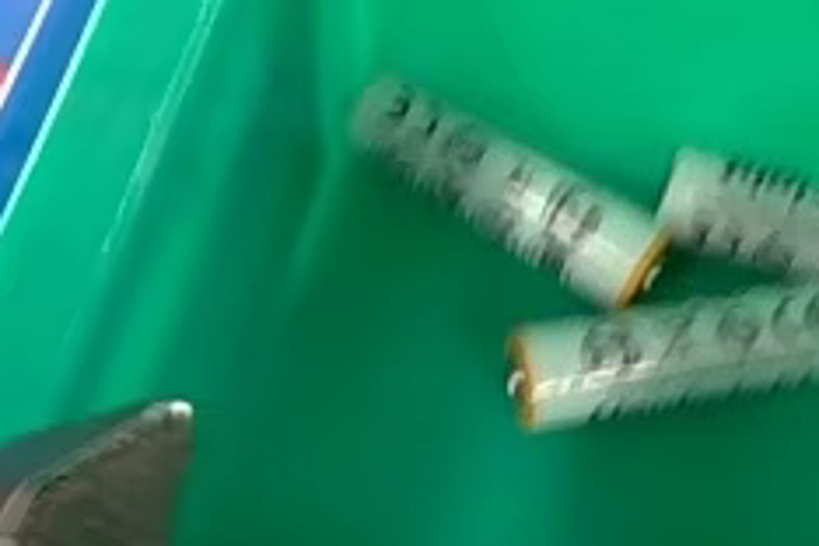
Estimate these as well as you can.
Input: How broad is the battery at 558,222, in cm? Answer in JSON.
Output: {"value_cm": 1.4}
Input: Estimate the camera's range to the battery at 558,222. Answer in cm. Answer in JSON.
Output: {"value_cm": 20.2}
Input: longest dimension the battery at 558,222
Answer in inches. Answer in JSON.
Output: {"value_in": 2.0}
